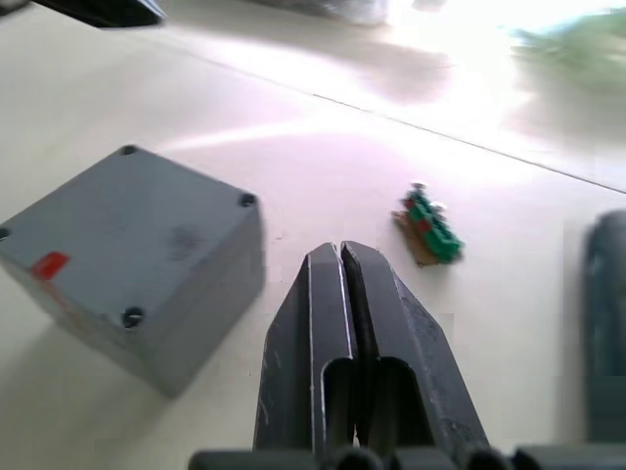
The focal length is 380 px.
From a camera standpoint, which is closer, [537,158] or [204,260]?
[204,260]

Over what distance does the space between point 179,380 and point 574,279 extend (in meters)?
0.187

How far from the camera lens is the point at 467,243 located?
200 millimetres

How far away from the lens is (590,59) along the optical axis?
0.347 m

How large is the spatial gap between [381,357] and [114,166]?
149 mm

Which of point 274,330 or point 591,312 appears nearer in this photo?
point 274,330

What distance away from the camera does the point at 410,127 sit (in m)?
0.282

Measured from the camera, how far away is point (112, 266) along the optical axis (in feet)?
0.419

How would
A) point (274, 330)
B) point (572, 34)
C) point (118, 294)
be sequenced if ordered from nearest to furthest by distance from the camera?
point (274, 330) → point (118, 294) → point (572, 34)

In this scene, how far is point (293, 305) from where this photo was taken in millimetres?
72

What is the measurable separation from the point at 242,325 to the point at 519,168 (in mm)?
199

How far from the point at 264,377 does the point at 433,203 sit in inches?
7.14

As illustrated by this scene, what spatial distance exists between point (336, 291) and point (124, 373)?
126mm

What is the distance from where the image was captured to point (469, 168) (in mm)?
245

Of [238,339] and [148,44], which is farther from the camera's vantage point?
[148,44]

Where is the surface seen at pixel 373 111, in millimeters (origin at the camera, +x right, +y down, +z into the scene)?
(47, -95, 298)

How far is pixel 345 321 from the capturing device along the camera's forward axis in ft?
0.216

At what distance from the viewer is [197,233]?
14.0 centimetres

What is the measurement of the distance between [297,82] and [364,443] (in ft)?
1.035

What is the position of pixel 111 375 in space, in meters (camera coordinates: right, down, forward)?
(-0.083, 0.059, 0.155)

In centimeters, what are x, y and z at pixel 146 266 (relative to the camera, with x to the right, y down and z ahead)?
(-5.6, 1.2, 12.8)

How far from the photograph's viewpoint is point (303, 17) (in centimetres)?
43.2

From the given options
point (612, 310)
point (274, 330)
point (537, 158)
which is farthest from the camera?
point (537, 158)
